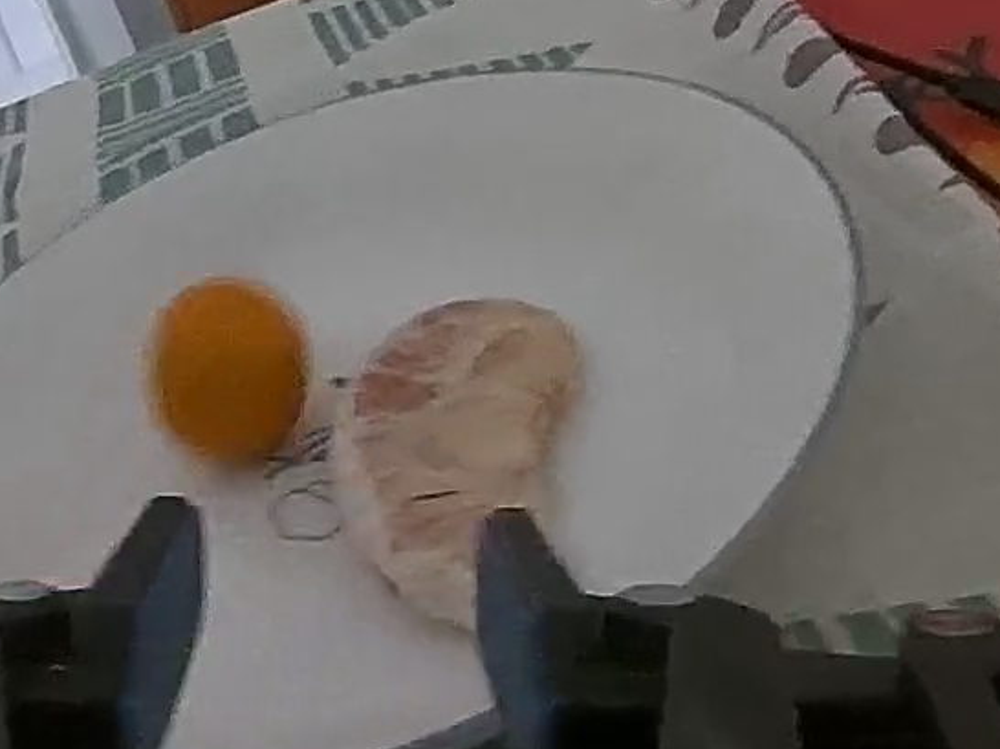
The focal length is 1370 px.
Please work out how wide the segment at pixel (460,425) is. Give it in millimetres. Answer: It's about 43 mm across.
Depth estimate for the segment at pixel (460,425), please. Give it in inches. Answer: I'd estimate 9.9 in.
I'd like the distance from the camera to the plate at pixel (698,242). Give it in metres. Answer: Roughly 0.269 m from the viewpoint.
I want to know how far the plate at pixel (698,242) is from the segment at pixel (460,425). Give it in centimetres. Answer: Around 6.2 cm.
